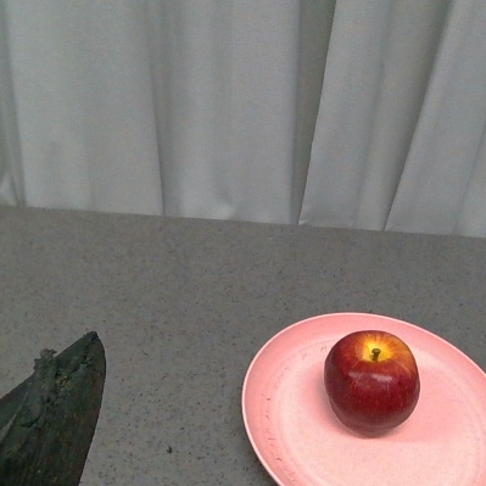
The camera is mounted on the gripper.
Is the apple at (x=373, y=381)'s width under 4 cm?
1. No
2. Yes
1. No
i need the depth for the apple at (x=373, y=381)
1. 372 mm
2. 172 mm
1. 372 mm
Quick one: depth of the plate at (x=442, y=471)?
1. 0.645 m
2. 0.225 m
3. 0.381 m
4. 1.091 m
3. 0.381 m
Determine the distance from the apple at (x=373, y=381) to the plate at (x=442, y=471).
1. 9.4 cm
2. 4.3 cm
1. 9.4 cm
